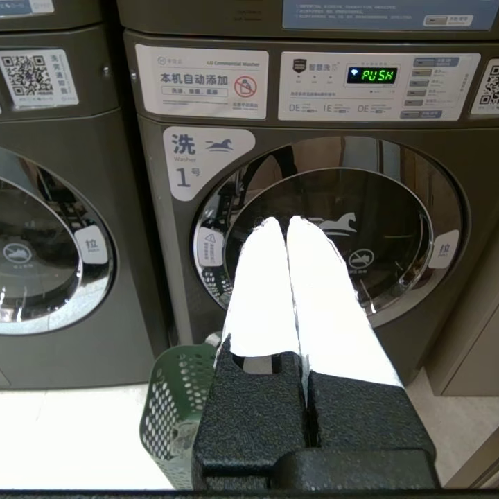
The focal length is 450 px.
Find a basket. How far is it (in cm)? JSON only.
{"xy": [177, 399], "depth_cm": 119.1}
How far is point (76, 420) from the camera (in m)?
1.28
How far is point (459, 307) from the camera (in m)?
1.17
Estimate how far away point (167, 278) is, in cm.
112.6
